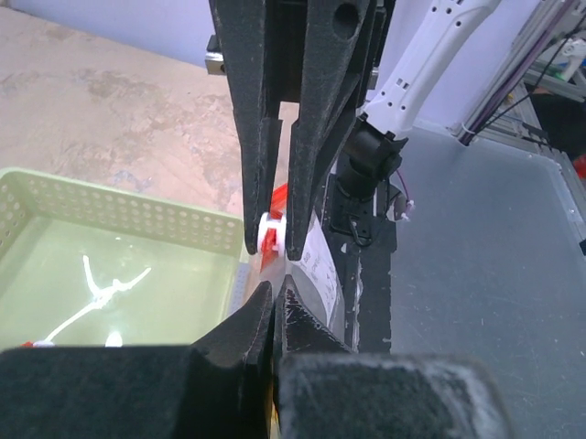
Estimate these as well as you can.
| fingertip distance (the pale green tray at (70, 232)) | 418 mm. |
